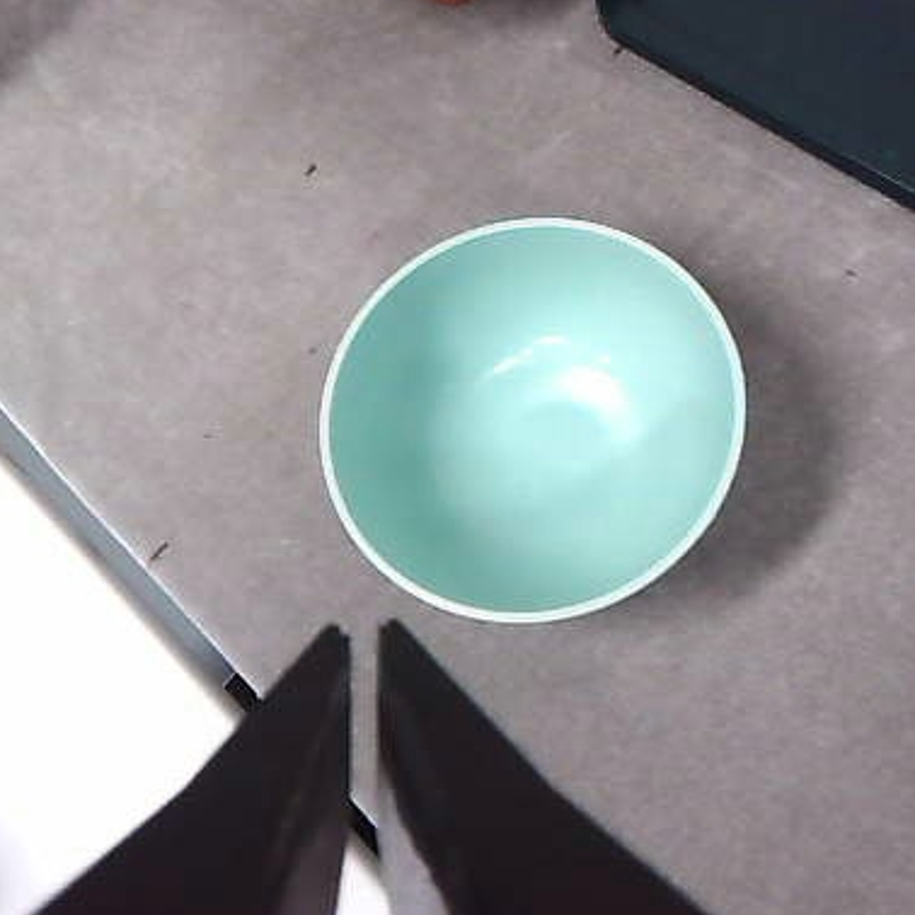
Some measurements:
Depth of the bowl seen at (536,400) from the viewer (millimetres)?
364 millimetres.
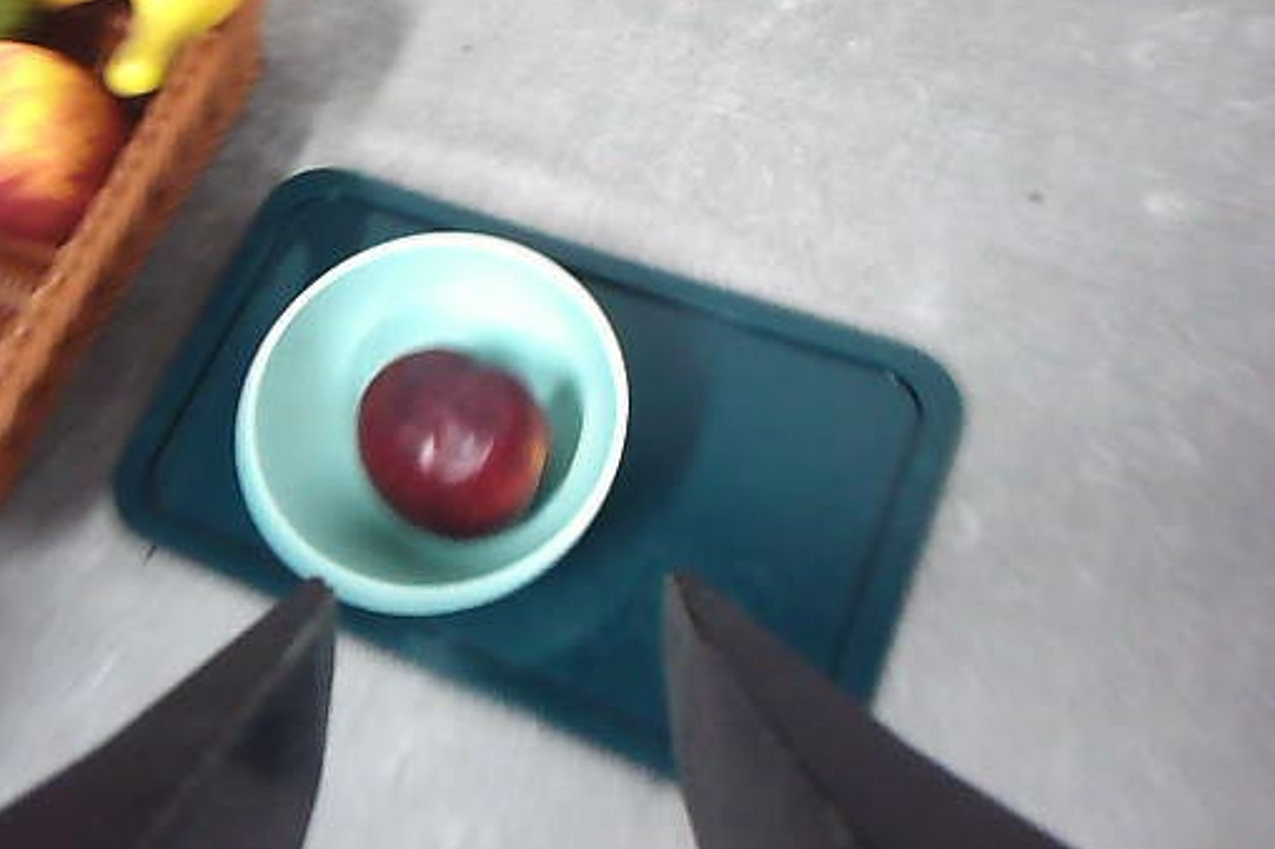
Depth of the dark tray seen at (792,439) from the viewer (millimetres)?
380 millimetres.
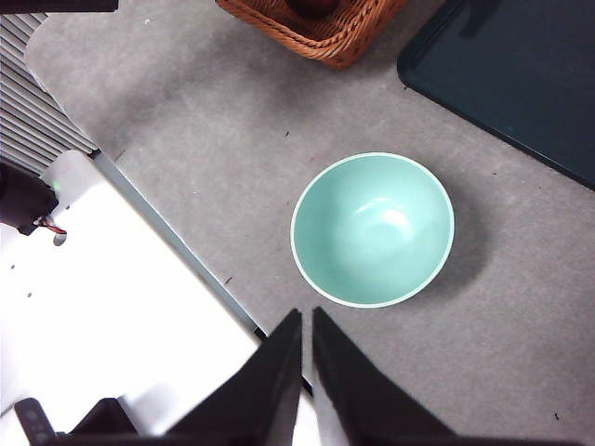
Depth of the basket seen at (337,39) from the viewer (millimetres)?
366 millimetres.
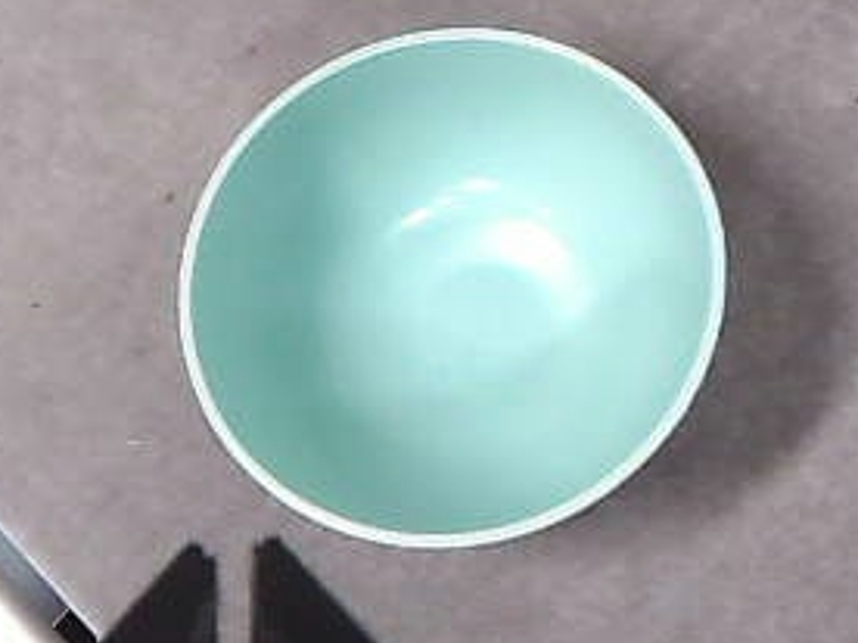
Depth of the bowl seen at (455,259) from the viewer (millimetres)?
365 millimetres.
